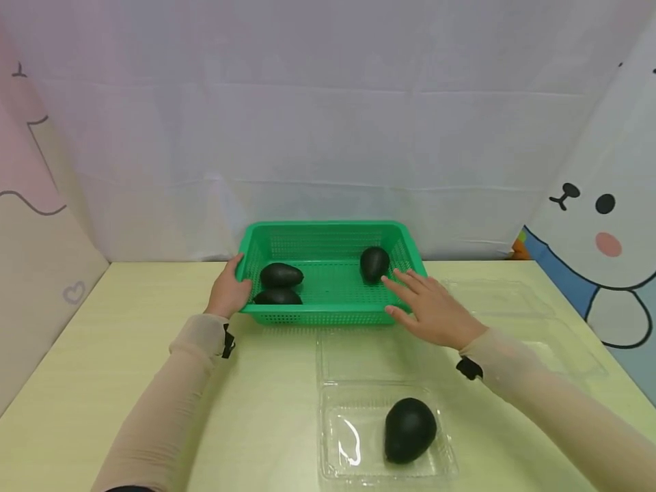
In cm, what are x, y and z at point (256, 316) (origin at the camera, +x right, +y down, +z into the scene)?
(-13.2, 14.4, 59.8)

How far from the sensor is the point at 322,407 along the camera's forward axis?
0.50 m

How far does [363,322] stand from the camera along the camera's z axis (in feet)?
2.01

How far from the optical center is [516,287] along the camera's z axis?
0.71 m

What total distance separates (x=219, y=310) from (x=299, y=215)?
0.29 m

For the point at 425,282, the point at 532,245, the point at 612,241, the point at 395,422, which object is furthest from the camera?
the point at 532,245

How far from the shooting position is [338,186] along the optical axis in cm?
66.9

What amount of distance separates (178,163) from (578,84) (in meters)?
0.70

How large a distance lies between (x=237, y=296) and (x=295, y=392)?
188 millimetres

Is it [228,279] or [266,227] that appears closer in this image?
[228,279]

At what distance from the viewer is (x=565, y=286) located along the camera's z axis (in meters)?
0.69

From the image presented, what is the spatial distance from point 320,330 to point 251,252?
21.7 cm

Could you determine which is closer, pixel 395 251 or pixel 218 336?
pixel 218 336

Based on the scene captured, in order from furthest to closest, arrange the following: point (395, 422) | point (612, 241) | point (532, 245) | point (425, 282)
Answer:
1. point (532, 245)
2. point (612, 241)
3. point (425, 282)
4. point (395, 422)

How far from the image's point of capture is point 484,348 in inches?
16.00

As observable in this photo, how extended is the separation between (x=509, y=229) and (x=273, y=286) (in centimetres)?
55.6

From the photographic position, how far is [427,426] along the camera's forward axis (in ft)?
1.45

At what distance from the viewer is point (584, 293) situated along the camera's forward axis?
0.65 m

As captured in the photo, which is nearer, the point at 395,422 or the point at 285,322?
the point at 395,422

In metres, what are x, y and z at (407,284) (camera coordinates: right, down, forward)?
(0.123, 0.066, 0.515)

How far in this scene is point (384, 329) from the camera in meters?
0.62

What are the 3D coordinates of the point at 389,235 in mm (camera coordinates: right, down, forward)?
(132, -25, 721)

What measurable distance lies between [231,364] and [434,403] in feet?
1.07
